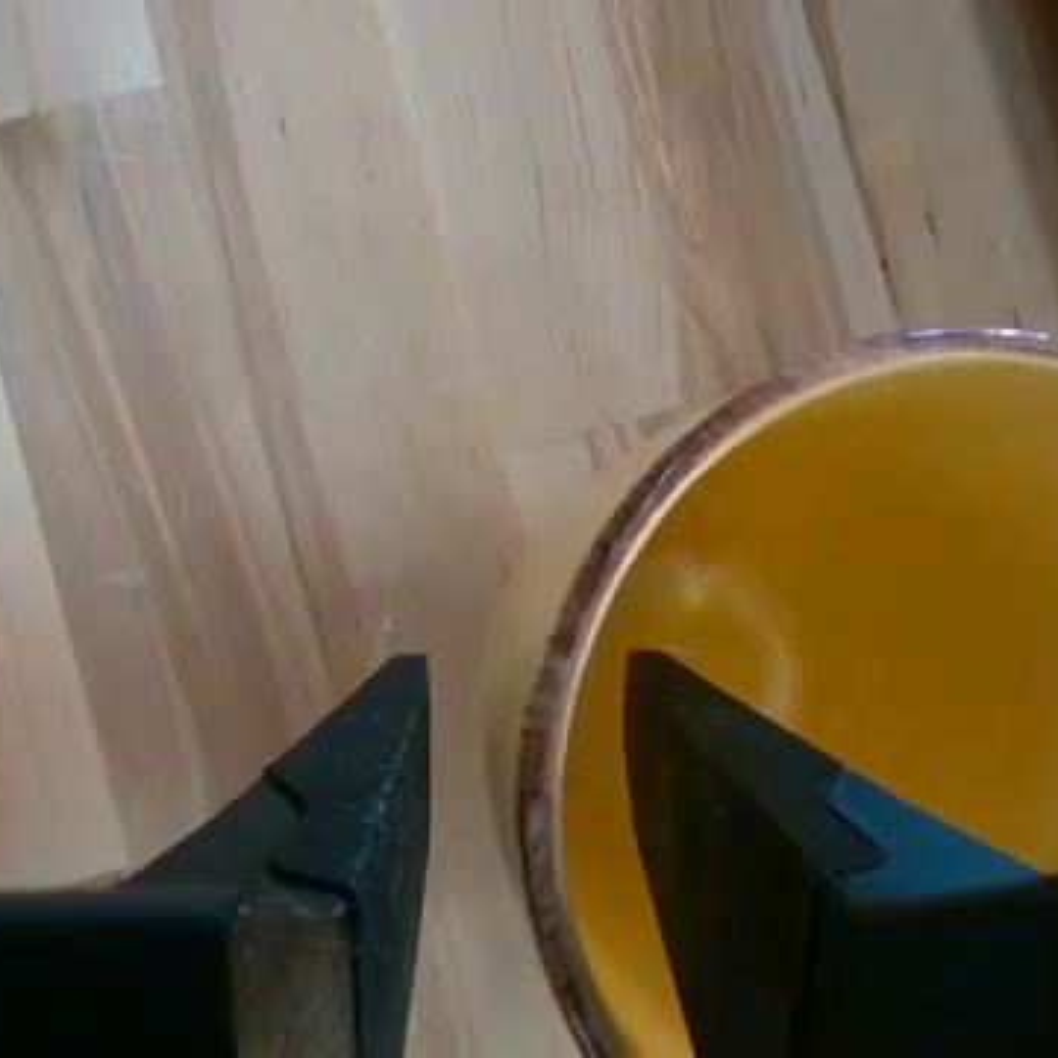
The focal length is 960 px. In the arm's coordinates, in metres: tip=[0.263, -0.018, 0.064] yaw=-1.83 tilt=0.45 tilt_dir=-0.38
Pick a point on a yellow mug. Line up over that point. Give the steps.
Yellow mug: pixel (897, 648)
Where the gripper would land: (479, 661)
Error right in the image: about 0.060 m
Error up in the image: about 0.004 m
Image right, in the arm's axes = (cos(yaw), sin(yaw)) = (cos(-1.83), sin(-1.83)) = (-0.256, -0.967)
Image up, in the arm's axes = (-sin(yaw), cos(yaw)) = (0.967, -0.256)
Move = error right * image right + error up * image up = 0.060 * (-0.256, -0.967) + 0.004 * (0.967, -0.256) = (-0.011, -0.059) m
New position = tip + move = (0.263, -0.018) + (-0.011, -0.059) = (0.252, -0.077) m
Distance to move = sqrt((-0.011)^2 + (-0.059)^2) = 0.060 m
Lined up before the move (within 0.02 m)? 0.060 >= 0.02, so no
